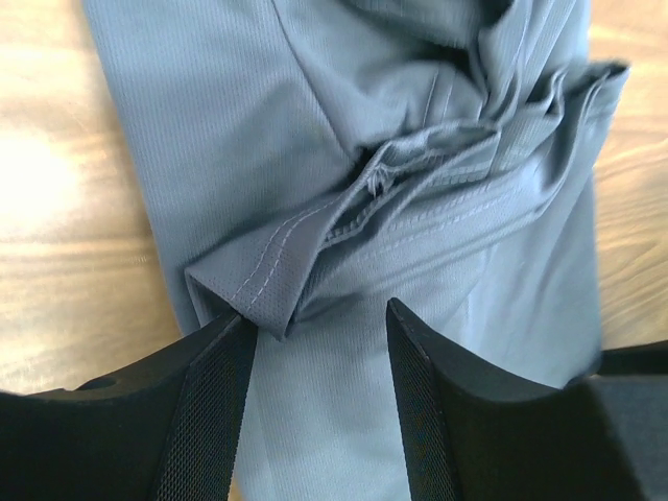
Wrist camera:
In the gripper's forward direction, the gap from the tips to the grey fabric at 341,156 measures 1.7 inches.
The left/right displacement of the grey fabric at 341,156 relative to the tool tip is 0.3 inches to the right.
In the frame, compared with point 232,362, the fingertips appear higher.
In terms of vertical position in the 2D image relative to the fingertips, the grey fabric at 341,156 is further up.
